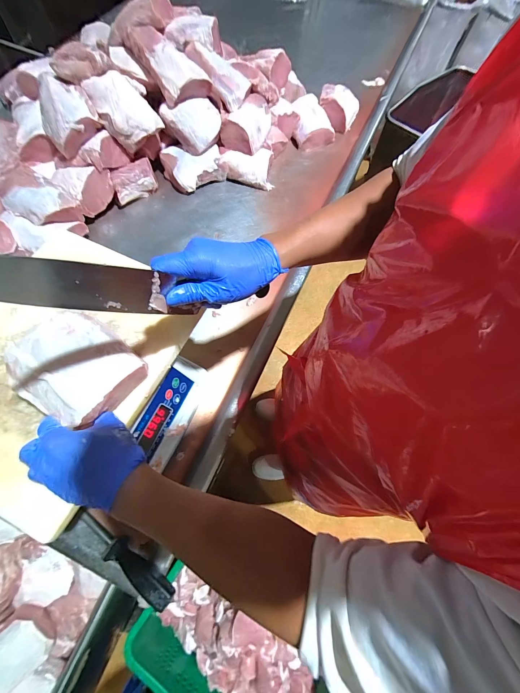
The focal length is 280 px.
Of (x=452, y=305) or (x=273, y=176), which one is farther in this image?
(x=273, y=176)

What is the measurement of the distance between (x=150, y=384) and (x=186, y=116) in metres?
0.725

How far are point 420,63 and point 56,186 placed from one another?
1.951m

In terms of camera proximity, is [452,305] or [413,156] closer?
[452,305]

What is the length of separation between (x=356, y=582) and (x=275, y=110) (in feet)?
3.489

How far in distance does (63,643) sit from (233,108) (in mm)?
1300

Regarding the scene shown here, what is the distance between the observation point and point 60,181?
66.7cm

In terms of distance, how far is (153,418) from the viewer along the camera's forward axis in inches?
18.28

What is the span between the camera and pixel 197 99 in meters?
0.724

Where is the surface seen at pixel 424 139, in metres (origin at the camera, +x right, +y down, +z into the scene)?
(0.178, -0.224, 0.304)

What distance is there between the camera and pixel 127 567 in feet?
1.383

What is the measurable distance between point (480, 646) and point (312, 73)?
1651mm

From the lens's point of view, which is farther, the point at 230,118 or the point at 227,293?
the point at 230,118

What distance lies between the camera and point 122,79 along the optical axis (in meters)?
0.661

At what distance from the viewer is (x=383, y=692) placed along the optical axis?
176 mm

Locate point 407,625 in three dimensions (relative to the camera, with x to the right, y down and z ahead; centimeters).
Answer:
(9.1, 17.2, 17.3)

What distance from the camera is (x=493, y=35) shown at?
1.519m

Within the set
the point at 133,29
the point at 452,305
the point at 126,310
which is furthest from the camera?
the point at 133,29

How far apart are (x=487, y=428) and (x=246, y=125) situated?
895 millimetres

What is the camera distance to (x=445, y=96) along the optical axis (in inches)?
57.59

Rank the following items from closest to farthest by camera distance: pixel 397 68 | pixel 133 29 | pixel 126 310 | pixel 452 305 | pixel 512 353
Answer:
pixel 512 353 < pixel 452 305 < pixel 126 310 < pixel 133 29 < pixel 397 68

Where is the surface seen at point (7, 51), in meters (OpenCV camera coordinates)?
(-1.295, -1.511, 1.440)

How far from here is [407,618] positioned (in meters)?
0.174
